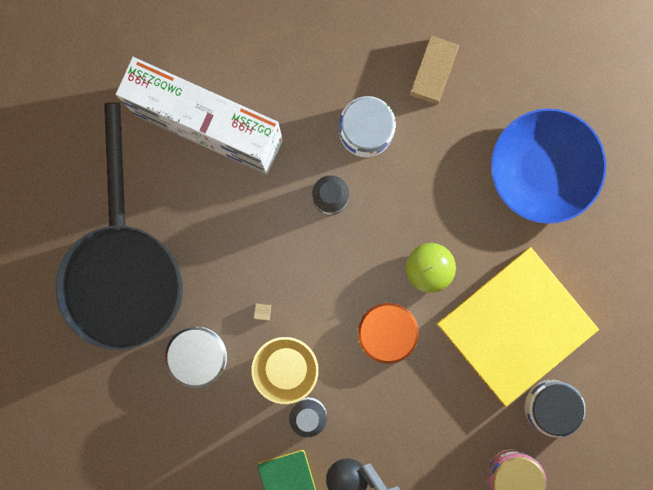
> Measure how far the box at (x=434, y=69) and the cube at (x=262, y=312) are from each other.
~0.41m.
> Find the depth of the cube at (x=262, y=312).
~2.91m.
> Depth of the can at (x=195, y=357) from the viewer?
~2.90m.
> I'd like the distance from the camera to the box at (x=434, y=69).
~2.90m.
> how far the bottle at (x=330, y=195) from the can at (x=195, y=357)
~0.30m.
> Please report the distance between the lens and the bottle at (x=330, y=195).
~2.82m.
> Depth of the point at (x=619, y=409) from the viewer?
~2.93m.
> Can you tell how far the point at (x=575, y=134) is from the camera?
~2.92m.
